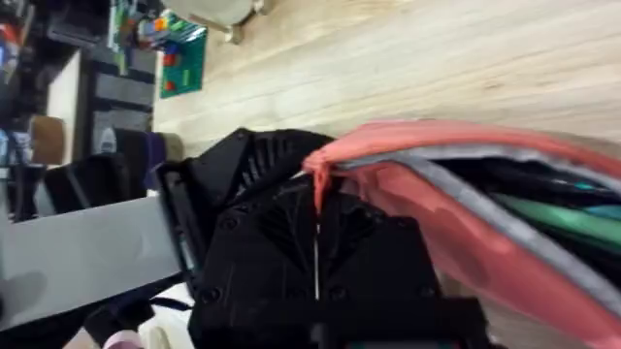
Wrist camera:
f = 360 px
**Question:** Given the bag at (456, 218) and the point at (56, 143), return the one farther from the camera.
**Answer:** point at (56, 143)

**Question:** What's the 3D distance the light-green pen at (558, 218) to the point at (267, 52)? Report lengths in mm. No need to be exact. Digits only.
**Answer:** 351

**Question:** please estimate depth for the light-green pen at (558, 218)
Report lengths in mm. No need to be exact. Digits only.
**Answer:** 188

